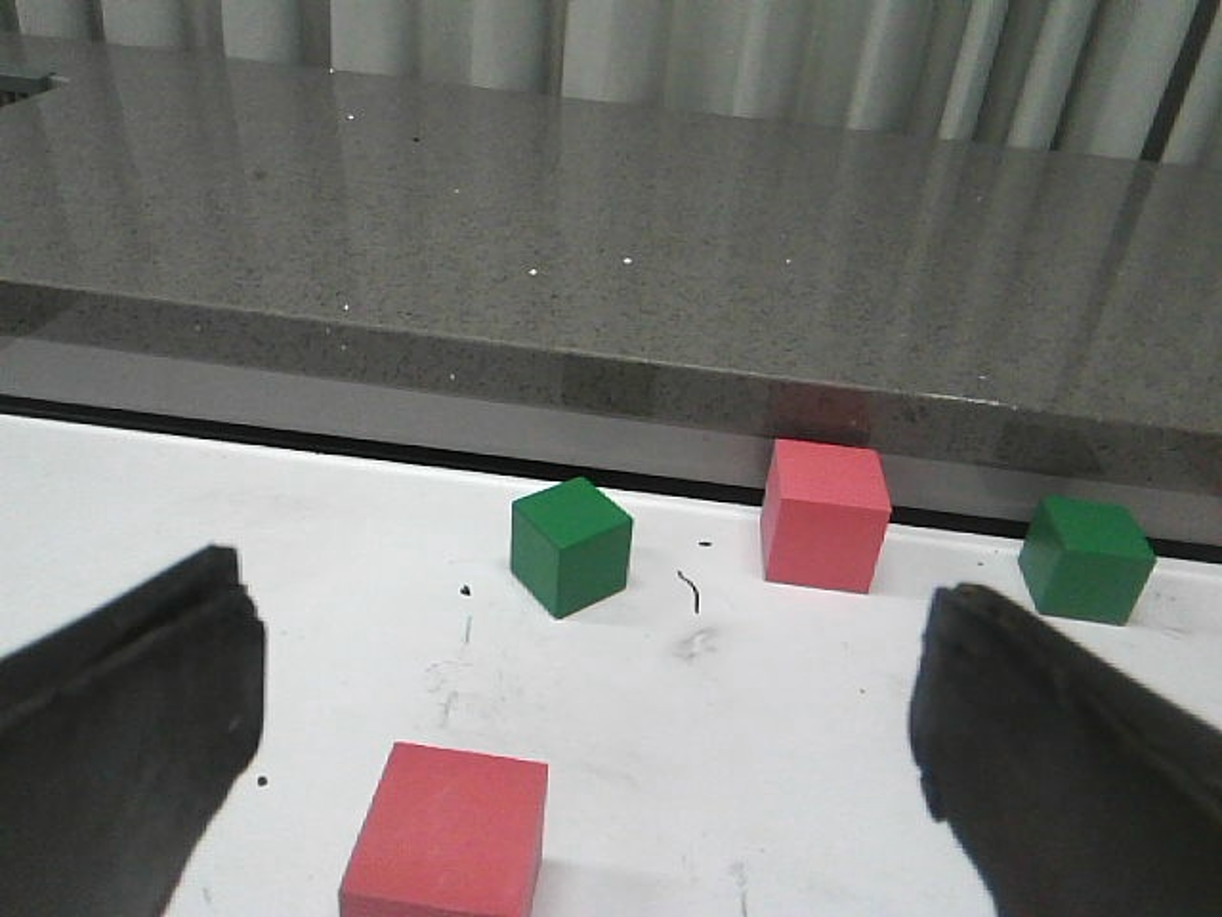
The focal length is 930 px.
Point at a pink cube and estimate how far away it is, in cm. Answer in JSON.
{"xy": [825, 516], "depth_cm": 51.1}
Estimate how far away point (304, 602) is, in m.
0.498
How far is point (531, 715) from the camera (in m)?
0.446
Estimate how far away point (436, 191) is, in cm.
78.3
